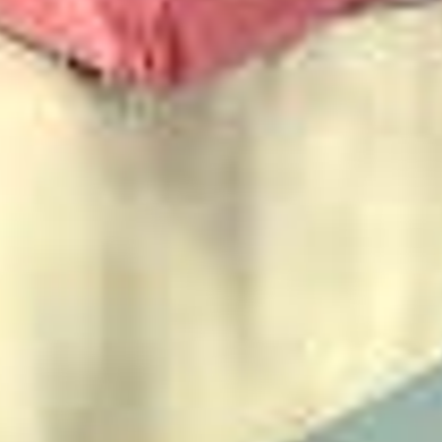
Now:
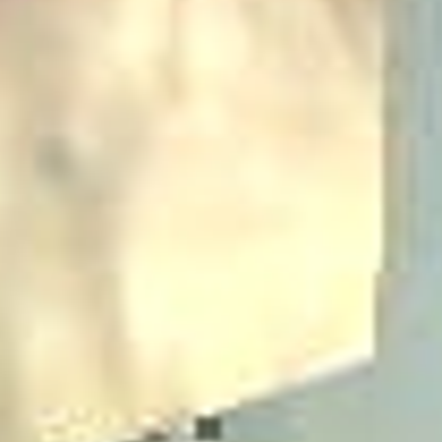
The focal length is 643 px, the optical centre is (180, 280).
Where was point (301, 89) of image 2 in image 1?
[419, 98]
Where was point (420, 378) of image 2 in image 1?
out of view
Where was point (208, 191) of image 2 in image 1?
[342, 208]
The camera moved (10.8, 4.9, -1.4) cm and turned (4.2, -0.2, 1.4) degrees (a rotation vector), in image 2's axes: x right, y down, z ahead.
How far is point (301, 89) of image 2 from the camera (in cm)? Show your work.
Same point in image 1: (419, 98)
Lens distortion: too large to triangulate
Depth by eye ≈ 59.9 cm
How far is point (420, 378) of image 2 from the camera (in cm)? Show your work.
Same point in image 1: out of view, so can't triangulate
Depth by eye ≈ 118.3 cm
